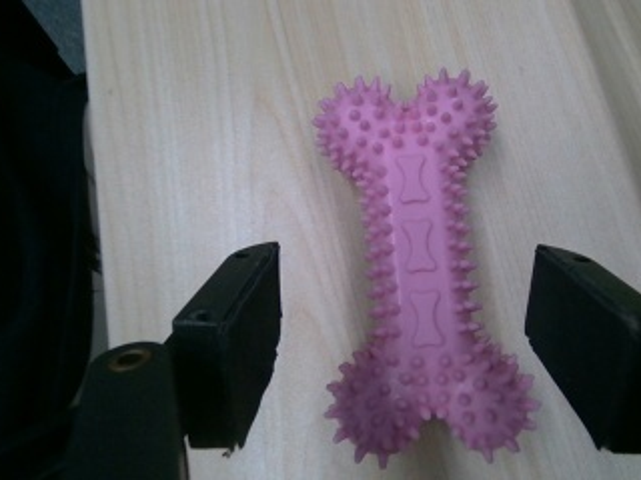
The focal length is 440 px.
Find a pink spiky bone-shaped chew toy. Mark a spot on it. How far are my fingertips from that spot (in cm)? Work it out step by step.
Where the fingertips would meet: pixel (396, 265), depth ≈ 11.2 cm
Pink spiky bone-shaped chew toy: pixel (429, 371), depth ≈ 11.8 cm
Forward = object depth - fingertip depth = 11.8 - 11.2 = 0.6 cm
Right of the fingertips ≈ 1.0 cm
Down from the fingertips ≈ 2.9 cm
Straight-line distance = sqrt(forward^2 + right^2 + down^2) = sqrt(0.6^2 + 1.0^2 + 2.9^2) = 3.1 cm
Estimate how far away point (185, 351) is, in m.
0.07
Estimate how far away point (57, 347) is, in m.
0.22
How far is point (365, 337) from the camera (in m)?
0.15
